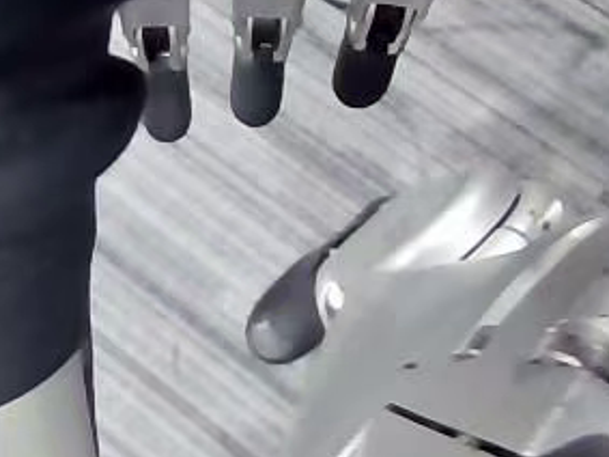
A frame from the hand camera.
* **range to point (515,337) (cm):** 19.8
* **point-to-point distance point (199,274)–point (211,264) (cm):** 1.7
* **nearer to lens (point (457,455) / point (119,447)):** point (457,455)
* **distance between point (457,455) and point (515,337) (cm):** 4.4
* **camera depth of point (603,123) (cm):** 60.9
